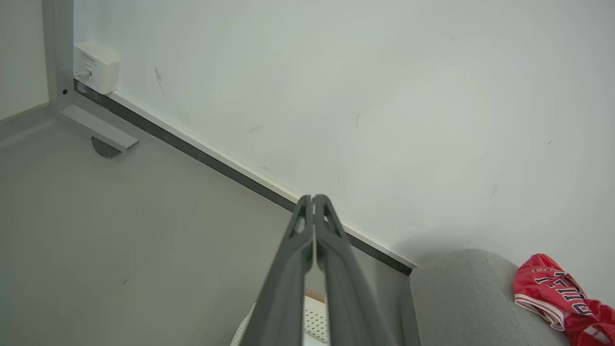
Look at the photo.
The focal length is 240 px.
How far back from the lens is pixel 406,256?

32.8 inches

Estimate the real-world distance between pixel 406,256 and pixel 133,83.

39.0 inches

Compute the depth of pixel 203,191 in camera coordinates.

25.4 inches

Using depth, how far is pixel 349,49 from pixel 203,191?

20.0 inches

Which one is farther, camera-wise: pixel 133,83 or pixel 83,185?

pixel 133,83

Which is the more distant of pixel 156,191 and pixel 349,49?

pixel 156,191

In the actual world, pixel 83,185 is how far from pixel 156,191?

5.5 inches

